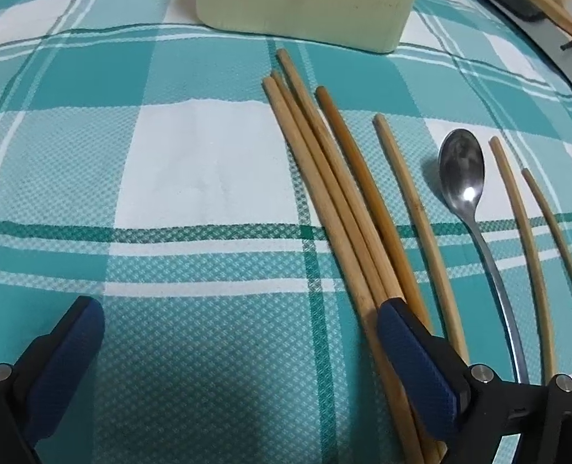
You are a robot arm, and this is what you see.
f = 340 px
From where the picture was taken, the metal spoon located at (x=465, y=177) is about 15.1 centimetres away.
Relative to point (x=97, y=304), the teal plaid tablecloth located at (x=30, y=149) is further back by 3.1 centimetres.
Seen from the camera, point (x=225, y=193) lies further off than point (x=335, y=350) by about 2.3 centimetres.
